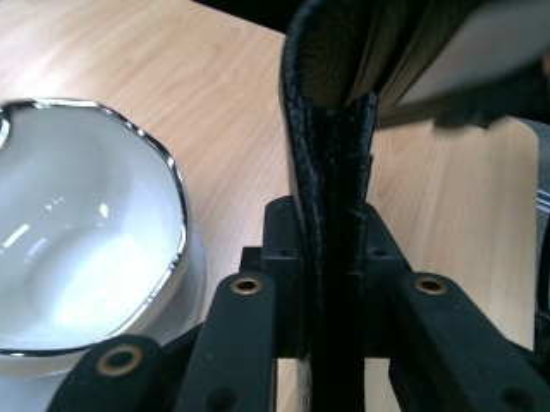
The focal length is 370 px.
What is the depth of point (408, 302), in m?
0.067
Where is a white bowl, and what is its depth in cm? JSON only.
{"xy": [59, 265], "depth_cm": 23.2}
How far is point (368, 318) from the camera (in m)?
0.079
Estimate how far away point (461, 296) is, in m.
0.067
